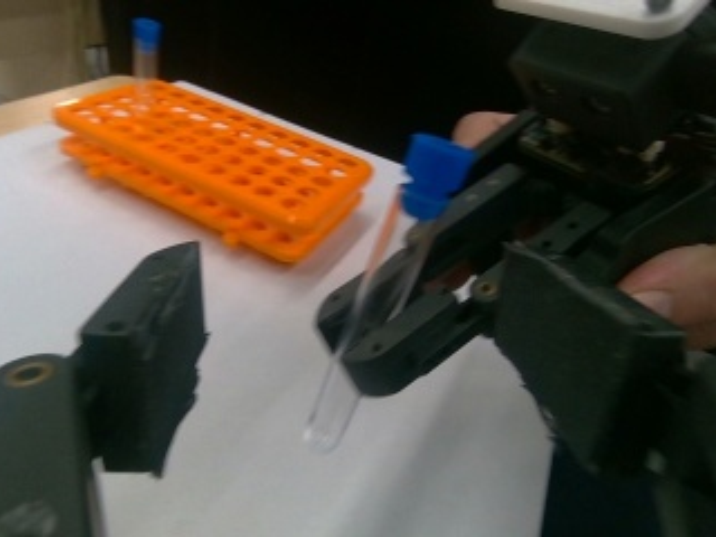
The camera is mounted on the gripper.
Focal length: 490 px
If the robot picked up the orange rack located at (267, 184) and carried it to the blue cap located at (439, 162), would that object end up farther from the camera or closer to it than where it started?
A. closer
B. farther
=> A. closer
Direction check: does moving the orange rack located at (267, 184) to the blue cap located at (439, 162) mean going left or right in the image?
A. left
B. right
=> B. right
